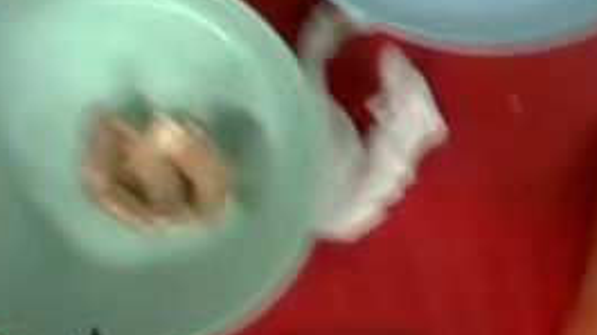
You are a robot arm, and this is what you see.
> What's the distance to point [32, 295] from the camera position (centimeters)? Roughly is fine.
23
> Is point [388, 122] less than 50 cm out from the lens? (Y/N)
Y
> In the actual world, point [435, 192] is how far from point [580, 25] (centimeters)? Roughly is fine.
8
